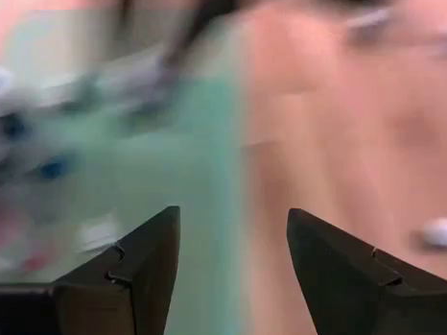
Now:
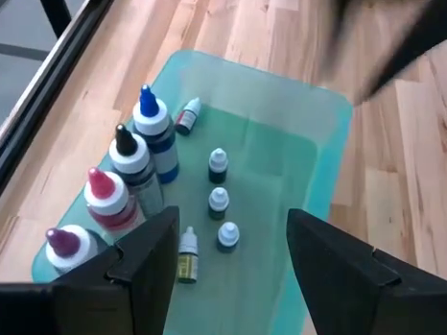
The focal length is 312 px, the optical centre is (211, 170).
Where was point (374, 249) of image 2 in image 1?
on the gripper
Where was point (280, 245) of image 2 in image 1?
[204, 210]
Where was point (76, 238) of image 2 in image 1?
out of view
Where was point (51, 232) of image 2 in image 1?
out of view
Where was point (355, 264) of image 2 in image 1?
on the gripper
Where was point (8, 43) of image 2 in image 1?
out of view
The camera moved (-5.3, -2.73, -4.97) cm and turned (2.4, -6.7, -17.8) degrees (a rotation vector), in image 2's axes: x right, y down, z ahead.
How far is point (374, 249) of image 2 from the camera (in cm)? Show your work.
Match in image 1: it moves with the camera, so can't triangulate
Depth by eye: about 7.7 cm
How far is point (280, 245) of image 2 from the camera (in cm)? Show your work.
Match in image 1: (204, 210)
Lens distortion: small
With the camera's turn undone = (204, 210) rotated by (-2.4, 6.7, 17.8) degrees = (226, 225)
Parallax in x = 226 - 280 = -54 px
Pixels from centre = 226 - 211 = 15 px
Depth = (focal length * move right - pixels from centre * move ahead) / parallax = (312 * (-5.3) - 15 * (-4.97)) / (-54) = (-1653.6 - (-74.55)) / (-54) = -1579.05 / (-54) = 29.2 cm
